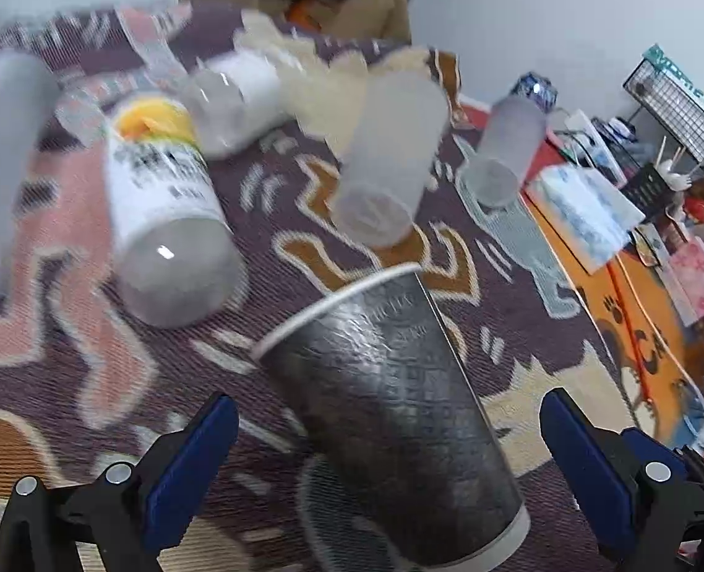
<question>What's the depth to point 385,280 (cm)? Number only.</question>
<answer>14.3</answer>
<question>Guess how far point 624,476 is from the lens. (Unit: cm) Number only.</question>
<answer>6.1</answer>
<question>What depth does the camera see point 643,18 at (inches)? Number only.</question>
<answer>22.9</answer>
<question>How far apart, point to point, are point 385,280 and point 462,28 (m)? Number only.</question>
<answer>1.484</answer>
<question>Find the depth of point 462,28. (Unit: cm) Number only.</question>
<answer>117.4</answer>
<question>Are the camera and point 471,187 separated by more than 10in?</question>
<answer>yes</answer>
